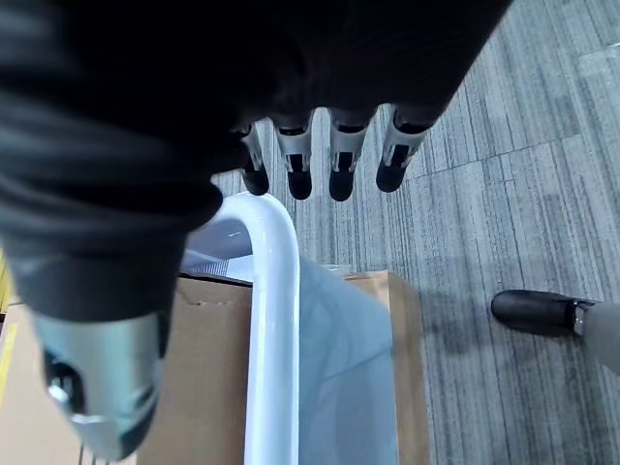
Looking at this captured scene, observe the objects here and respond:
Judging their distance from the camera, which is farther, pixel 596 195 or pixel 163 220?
pixel 596 195

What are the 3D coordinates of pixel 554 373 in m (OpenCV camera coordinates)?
(0.420, 0.202, 0.493)

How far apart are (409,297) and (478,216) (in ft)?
0.691

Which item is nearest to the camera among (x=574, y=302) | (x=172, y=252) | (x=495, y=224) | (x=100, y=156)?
(x=100, y=156)

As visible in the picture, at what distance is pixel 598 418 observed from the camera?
452 millimetres

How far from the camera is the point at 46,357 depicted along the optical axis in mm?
89

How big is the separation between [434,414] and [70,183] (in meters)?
0.667

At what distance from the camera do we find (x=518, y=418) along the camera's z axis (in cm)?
50.4

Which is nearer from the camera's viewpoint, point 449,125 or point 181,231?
point 181,231

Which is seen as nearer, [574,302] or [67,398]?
[67,398]

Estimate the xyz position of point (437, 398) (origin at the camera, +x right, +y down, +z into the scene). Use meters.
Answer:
(0.263, 0.278, 0.568)

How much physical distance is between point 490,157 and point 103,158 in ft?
2.300

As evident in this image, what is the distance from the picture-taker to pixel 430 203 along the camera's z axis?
2.117 feet

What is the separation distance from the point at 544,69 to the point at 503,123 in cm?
12.2

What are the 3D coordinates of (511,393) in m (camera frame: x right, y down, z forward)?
(0.365, 0.245, 0.517)

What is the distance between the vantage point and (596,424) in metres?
0.453

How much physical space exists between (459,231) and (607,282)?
0.230m

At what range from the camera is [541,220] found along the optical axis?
21.19 inches

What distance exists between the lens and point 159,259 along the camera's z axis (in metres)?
0.077

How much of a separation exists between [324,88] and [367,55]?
13 millimetres

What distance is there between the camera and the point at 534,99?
57.6 cm

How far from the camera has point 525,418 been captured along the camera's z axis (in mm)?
500

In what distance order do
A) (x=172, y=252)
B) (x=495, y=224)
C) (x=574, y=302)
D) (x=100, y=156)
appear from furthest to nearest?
(x=495, y=224) → (x=574, y=302) → (x=172, y=252) → (x=100, y=156)
